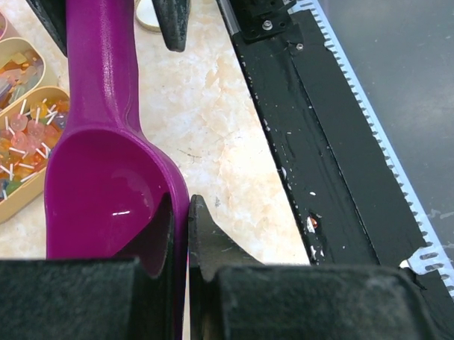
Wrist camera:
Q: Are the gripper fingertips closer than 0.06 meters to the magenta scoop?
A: Yes.
